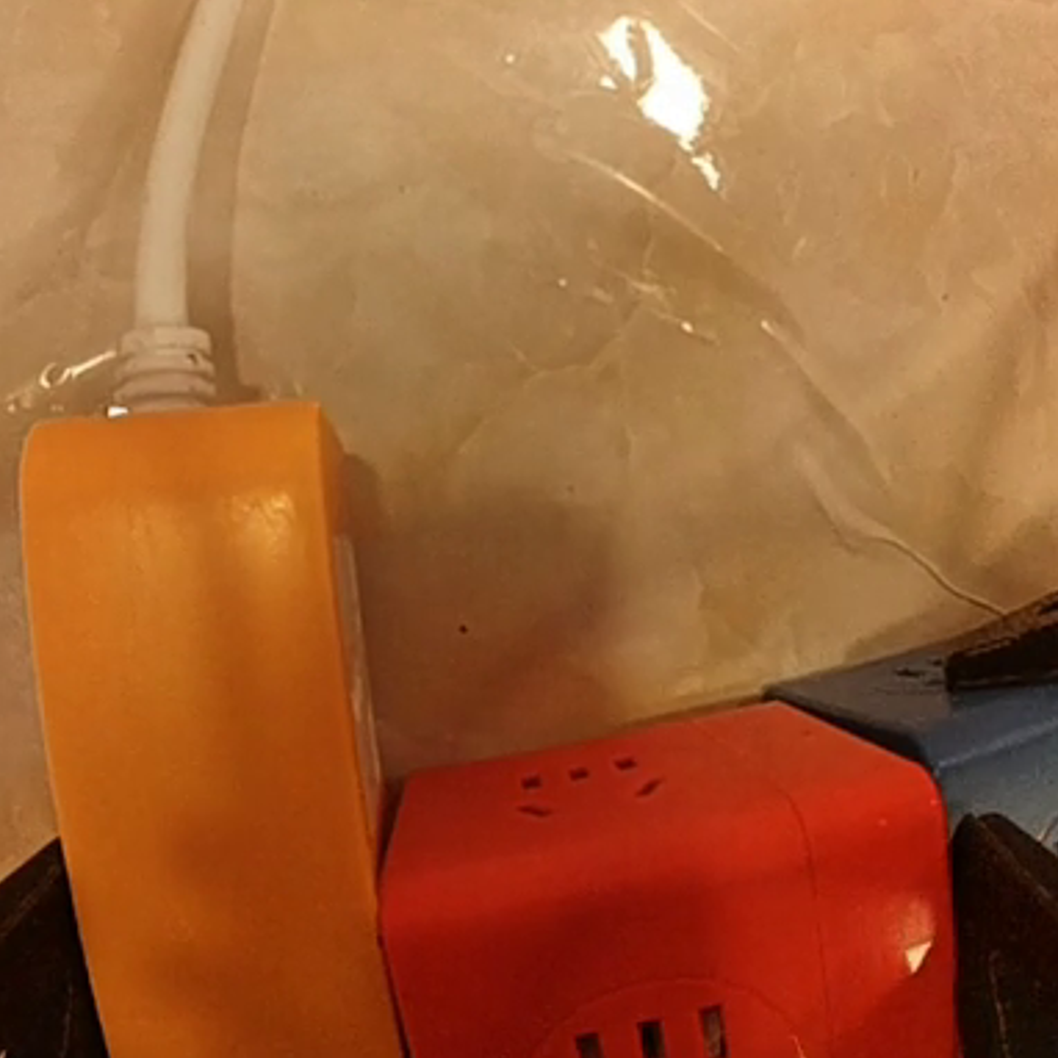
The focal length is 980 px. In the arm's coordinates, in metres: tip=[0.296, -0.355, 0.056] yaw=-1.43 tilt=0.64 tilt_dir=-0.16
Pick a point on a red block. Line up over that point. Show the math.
Red block: at (710, 893)
Where the gripper would land: (524, 893)
Error right in the image ≈ 0.015 m
Error up in the image ≈ 0.002 m
Image right, in the arm's axes = (cos(yaw), sin(yaw)) = (cos(-1.43), sin(-1.43)) = (0.140, -0.990)
Image up, in the arm's axes = (-sin(yaw), cos(yaw)) = (0.990, 0.140)
Move = error right × image right + error up × image up = 0.015 × (0.140, -0.990) + 0.002 × (0.990, 0.140) = (0.004, -0.015) m
Target = tip + move = (0.296, -0.355) + (0.004, -0.015) = (0.300, -0.370) m
Distance to move = √(0.004² + (-0.015)²) = 0.016 m
Lined up before moving (within 0.02 m)? 0.016 < 0.02, so yes
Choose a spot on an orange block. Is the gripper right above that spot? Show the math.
Orange block: at (186, 552)
Where the gripper would land: (524, 893)
Error right in the image ≈ -0.033 m
Error up in the image ≈ 0.036 m
Image right, in the arm's axes = (cos(yaw), sin(yaw)) = (cos(-1.43), sin(-1.43)) = (0.140, -0.990)
Image up, in the arm's axes = (-sin(yaw), cos(yaw)) = (0.990, 0.140)
Move = error right × image right + error up × image up = -0.033 × (0.140, -0.990) + 0.036 × (0.990, 0.140) = (0.031, 0.038) m
Target = tip + move = (0.296, -0.355) + (0.031, 0.038) = (0.327, -0.317) m
Distance to move = √(0.031² + 0.038²) = 0.049 m
Lined up (within 0.02 m)? 0.049 ≥ 0.02, so no
